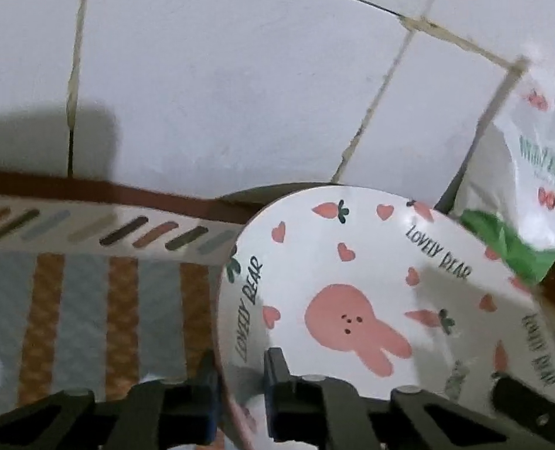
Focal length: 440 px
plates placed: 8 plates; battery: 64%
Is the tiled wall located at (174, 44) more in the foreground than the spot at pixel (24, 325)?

No.

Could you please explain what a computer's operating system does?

It manages the computer's hardware and lets other programs run on it.

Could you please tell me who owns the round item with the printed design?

I'm sorry, but I can't tell who owns it from the photo.

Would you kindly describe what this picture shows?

A white plate decorated with a pink bunny, hearts and strawberries leans against a white tiled wall beside a striped surface, with dark gripper fingers in the foreground.

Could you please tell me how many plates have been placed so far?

8 plates.

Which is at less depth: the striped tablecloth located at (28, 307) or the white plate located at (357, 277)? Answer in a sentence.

Of the two, the striped tablecloth located at (28, 307) and the white plate located at (357, 277), the one nearest the camera is the striped tablecloth.

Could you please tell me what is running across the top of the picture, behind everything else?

A white tiled wall.

